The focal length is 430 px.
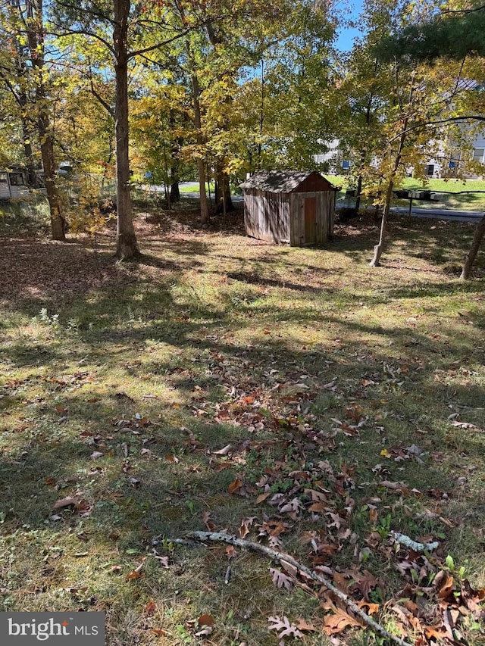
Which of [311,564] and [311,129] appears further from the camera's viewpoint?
[311,129]

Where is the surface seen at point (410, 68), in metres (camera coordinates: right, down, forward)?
(4.31, -6.53, 10.98)

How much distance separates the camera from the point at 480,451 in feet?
12.5

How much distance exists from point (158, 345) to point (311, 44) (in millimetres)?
17073

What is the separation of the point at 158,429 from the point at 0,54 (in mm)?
10391

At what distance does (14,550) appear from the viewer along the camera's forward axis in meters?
2.79

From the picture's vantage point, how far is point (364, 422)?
4301mm

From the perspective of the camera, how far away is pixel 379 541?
287cm

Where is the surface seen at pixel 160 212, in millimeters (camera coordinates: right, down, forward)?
(-4502, -6058, 23422)

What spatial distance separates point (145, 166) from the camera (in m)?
20.9

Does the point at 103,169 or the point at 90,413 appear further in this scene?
the point at 103,169

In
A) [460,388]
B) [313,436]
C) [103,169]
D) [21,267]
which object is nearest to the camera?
[313,436]

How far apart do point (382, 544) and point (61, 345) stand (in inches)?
236

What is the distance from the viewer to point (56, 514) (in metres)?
3.11

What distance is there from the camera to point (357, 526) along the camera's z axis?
300cm

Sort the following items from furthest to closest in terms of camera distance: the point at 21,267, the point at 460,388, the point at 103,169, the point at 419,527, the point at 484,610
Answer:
the point at 103,169 > the point at 21,267 > the point at 460,388 > the point at 419,527 > the point at 484,610

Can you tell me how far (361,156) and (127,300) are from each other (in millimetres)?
10833

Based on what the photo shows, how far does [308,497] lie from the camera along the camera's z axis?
3281 millimetres

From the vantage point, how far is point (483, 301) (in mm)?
8555

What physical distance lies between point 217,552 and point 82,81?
15252 mm

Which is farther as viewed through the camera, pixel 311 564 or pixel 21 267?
pixel 21 267

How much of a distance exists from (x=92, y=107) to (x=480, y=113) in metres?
15.3

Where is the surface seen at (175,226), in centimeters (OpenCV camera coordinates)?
(-319, -458, 2038)
